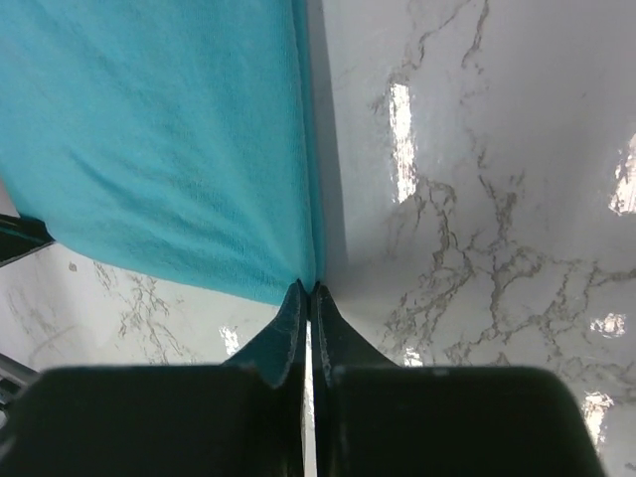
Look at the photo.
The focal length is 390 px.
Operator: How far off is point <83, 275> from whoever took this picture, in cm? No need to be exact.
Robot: 25 cm.
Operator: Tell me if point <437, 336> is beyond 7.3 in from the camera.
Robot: No.
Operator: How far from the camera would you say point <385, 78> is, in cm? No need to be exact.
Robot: 11 cm.
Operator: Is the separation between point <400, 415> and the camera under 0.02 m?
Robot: No.
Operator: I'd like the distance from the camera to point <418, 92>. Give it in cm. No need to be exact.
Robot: 11 cm.
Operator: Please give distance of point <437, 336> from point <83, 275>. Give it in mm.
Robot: 228 mm.
